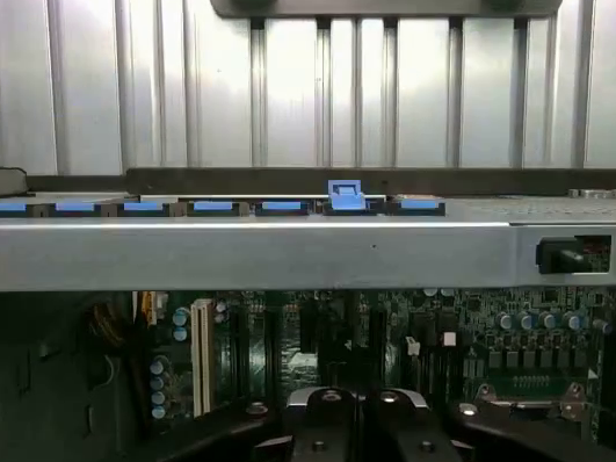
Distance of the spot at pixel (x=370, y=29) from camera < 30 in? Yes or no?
Yes
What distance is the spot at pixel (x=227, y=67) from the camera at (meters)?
0.274 m
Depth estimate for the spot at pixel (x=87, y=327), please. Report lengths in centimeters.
21.1 cm
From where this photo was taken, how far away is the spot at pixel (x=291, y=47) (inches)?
10.8 in
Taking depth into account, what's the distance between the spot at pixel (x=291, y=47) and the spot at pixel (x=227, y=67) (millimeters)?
40 mm
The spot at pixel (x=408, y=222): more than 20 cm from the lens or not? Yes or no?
No
